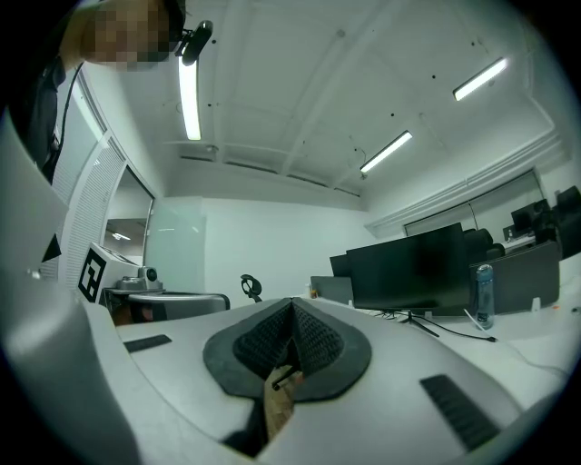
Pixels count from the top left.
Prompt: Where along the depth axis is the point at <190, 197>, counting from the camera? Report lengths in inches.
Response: 77.1 in

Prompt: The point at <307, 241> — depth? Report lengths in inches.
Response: 116.1 in

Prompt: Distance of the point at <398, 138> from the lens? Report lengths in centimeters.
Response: 173.2 cm

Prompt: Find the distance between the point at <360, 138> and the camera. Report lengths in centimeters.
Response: 245.8 cm

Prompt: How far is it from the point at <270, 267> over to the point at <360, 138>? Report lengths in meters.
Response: 3.265 m

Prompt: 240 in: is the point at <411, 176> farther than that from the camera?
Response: nope

